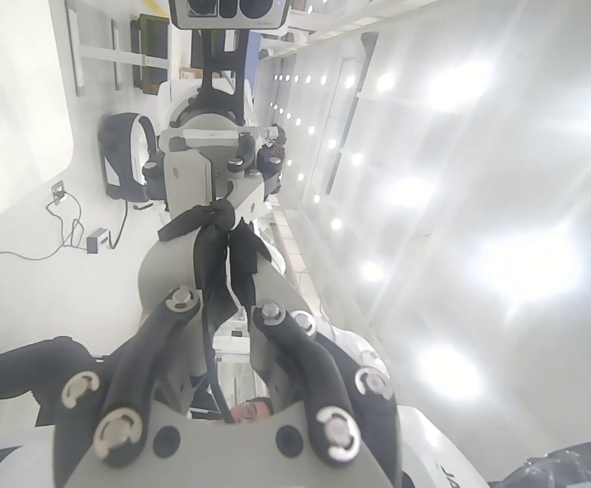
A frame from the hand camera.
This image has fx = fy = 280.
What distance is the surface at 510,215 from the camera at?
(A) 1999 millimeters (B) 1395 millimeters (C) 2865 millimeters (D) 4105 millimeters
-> (D)
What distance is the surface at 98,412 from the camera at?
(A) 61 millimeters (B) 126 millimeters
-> (A)
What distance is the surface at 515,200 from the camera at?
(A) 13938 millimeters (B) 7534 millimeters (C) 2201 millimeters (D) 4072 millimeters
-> (D)
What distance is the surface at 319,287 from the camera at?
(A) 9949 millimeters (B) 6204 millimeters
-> (B)
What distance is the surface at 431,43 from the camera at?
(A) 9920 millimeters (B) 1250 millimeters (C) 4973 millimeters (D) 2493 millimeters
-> (C)
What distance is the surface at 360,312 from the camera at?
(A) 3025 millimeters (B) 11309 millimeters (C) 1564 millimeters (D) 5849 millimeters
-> (D)
